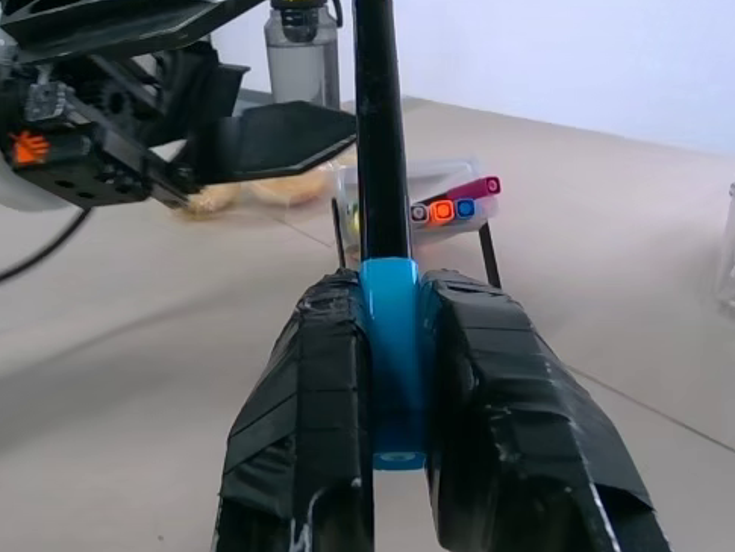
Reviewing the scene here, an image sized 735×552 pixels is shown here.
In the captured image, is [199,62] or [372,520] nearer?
[372,520]

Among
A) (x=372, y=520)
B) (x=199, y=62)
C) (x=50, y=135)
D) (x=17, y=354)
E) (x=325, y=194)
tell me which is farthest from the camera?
(x=325, y=194)

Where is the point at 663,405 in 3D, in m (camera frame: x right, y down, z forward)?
(0.129, 0.056, 0.272)

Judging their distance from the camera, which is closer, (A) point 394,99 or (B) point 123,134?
(A) point 394,99

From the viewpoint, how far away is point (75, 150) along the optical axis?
17.1cm

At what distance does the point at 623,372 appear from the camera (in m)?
0.29

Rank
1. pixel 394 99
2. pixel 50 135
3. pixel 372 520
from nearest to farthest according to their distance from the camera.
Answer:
pixel 372 520 < pixel 394 99 < pixel 50 135

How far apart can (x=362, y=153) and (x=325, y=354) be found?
45mm

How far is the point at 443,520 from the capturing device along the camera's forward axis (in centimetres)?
7.4

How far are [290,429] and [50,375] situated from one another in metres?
0.29

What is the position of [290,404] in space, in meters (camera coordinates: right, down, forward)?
(-0.008, 0.014, 0.066)

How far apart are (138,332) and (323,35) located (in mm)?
492

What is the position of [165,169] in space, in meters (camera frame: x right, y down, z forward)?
(-0.071, -0.038, 0.204)

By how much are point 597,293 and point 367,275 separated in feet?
0.97

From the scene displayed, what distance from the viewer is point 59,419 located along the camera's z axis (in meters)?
0.27

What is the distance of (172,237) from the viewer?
1.493 feet

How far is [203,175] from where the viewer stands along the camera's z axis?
0.690 feet

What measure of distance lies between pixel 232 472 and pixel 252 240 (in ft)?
1.30

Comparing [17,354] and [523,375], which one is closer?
[523,375]

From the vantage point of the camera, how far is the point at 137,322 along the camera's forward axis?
0.35 metres

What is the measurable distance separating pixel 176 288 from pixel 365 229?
30.8cm

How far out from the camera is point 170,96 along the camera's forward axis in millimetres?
208

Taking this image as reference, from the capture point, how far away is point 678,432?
25.7 cm
